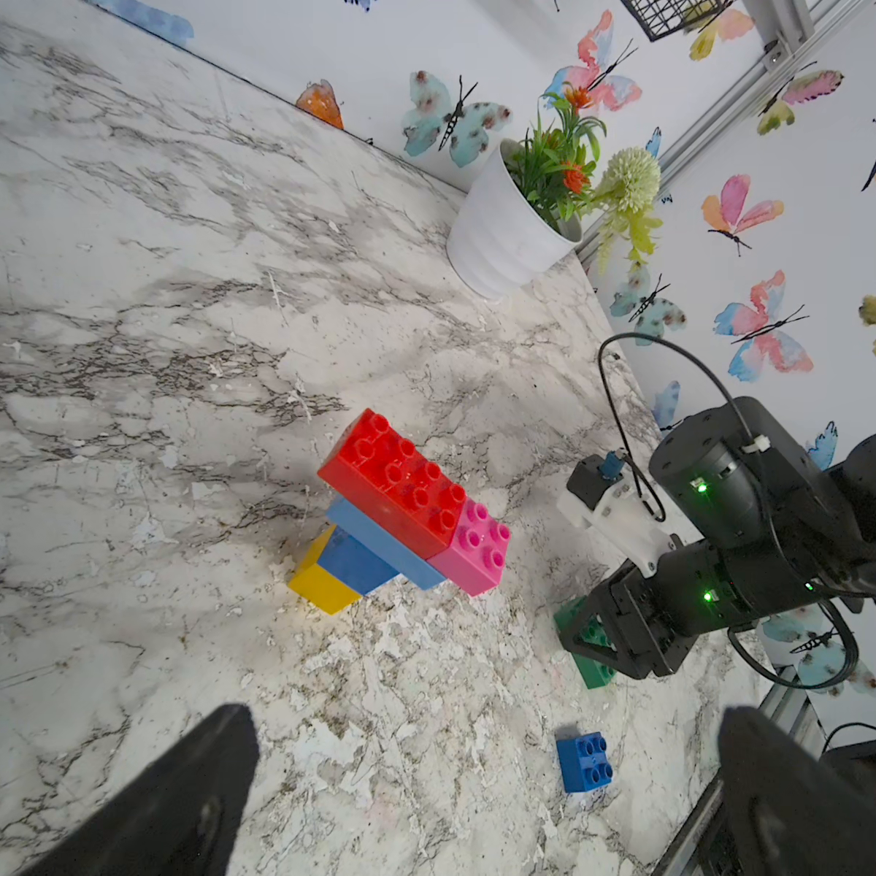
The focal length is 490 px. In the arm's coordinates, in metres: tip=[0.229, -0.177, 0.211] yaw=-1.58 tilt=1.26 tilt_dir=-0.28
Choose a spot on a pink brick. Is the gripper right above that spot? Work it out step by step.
Pink brick: pixel (474, 558)
Going straight down, the gripper lands at: (182, 810)
Error right in the image ≈ 0.065 m
Error up in the image ≈ 0.089 m
Image right, in the arm's axes = (cos(yaw), sin(yaw)) = (cos(-1.58), sin(-1.58)) = (-0.009, -1.000)
Image up, in the arm's axes = (-sin(yaw), cos(yaw)) = (1.000, -0.009)
Move = error right * image right + error up * image up = 0.065 * (-0.009, -1.000) + 0.089 * (1.000, -0.009) = (0.088, -0.066) m
Goal = tip + move = (0.229, -0.177) + (0.088, -0.066) = (0.317, -0.243) m
Length of the move = sqrt(0.088^2 + (-0.066)^2) = 0.110 m
Lined up (within 0.02 m)? 0.110 >= 0.02, so no
